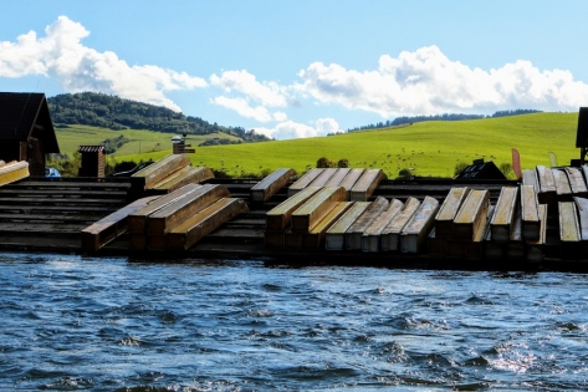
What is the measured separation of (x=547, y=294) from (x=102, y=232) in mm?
8253

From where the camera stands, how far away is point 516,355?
7.67 meters

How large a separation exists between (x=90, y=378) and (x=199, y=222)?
30.9 ft

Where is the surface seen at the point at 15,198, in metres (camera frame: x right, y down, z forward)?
(-6.17, 0.06, 19.67)

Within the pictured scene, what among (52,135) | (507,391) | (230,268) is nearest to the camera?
(507,391)

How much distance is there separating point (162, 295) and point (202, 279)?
1.61m

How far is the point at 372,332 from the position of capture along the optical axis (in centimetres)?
874

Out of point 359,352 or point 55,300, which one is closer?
point 359,352

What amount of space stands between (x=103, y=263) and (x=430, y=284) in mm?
5623

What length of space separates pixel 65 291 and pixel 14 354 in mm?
3816

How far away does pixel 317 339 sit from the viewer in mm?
8457

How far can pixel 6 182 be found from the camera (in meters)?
21.3

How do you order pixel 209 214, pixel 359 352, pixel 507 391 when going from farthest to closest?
1. pixel 209 214
2. pixel 359 352
3. pixel 507 391

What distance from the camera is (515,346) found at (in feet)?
26.4

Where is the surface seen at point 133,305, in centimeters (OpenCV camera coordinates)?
(-188, 128, 1036)

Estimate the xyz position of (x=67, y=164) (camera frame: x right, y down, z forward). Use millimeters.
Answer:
(-14656, -2010, 57505)

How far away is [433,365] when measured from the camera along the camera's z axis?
733 cm

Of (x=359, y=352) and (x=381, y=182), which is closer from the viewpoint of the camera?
(x=359, y=352)

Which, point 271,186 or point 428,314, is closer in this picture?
point 428,314

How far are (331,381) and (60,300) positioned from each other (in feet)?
16.4

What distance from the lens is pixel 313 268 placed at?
14.0 meters

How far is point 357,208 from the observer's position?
16.7 m

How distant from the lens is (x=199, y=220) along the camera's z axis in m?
16.2
